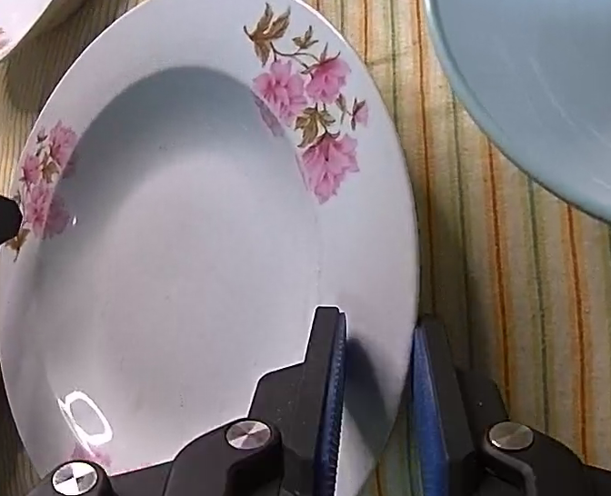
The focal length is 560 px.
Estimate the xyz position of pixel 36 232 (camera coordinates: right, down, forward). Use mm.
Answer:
(-115, -4, 221)

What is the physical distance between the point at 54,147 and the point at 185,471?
0.184 metres

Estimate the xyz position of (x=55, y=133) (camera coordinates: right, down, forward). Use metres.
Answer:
(-0.107, -0.045, 0.217)

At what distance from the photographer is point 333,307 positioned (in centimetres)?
12.0

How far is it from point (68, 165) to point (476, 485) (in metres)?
0.198

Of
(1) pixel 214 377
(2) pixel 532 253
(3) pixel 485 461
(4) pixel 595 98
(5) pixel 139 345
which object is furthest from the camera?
(5) pixel 139 345

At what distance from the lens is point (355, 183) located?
0.430ft

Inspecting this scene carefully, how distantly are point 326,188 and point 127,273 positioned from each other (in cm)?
10.2

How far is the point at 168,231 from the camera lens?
0.194 meters

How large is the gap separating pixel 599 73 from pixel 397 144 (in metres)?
0.050

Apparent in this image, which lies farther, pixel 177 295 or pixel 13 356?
pixel 13 356

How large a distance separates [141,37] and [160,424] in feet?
0.450

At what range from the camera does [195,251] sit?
0.184 metres

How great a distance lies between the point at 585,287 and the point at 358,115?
0.226 ft

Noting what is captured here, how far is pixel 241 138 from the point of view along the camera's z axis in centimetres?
17.2

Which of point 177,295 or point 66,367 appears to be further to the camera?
point 66,367

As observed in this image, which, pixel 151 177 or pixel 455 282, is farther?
pixel 151 177

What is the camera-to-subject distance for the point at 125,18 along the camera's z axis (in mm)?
193

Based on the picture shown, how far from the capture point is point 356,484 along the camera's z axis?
0.120 meters

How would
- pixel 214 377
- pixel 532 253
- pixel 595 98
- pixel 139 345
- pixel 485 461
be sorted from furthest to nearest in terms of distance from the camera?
pixel 139 345 > pixel 214 377 > pixel 532 253 > pixel 595 98 > pixel 485 461

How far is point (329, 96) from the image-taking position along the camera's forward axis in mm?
138

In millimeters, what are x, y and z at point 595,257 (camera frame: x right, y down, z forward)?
(69, 4, 121)

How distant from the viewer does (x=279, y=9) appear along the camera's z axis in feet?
0.490
